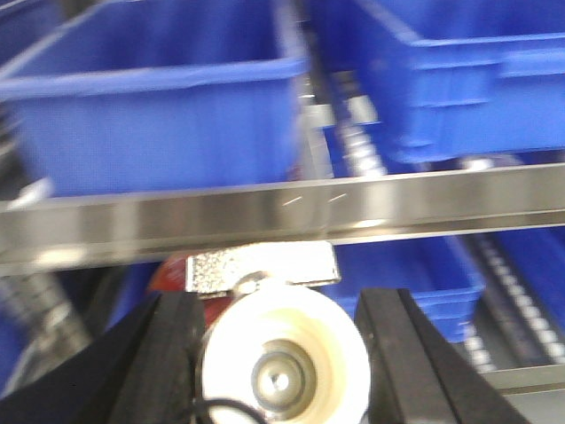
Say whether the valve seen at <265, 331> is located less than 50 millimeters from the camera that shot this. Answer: No.
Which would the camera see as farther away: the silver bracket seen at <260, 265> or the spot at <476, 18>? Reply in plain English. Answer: That would be the spot at <476, 18>.
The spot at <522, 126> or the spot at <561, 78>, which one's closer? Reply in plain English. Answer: The spot at <561, 78> is the nearer one.
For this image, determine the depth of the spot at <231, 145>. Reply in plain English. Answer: 519 millimeters from the camera.
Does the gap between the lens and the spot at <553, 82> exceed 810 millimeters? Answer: No.
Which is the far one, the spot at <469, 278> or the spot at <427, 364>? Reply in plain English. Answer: The spot at <469, 278>, by depth.
